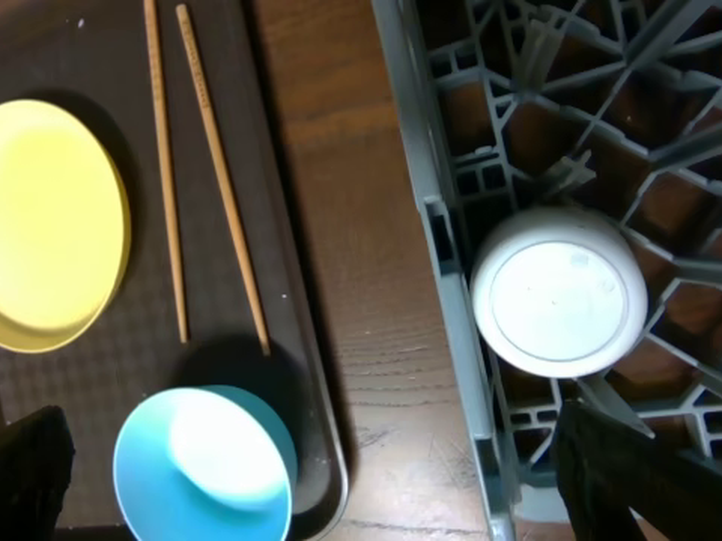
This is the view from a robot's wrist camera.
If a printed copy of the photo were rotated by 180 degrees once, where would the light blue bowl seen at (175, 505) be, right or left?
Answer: right
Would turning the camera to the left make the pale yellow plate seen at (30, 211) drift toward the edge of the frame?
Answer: no
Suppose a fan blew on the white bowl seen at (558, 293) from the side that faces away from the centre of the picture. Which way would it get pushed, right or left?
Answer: left
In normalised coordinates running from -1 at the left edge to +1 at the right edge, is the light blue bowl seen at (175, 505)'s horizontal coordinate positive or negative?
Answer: negative
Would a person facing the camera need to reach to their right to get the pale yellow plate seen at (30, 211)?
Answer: yes
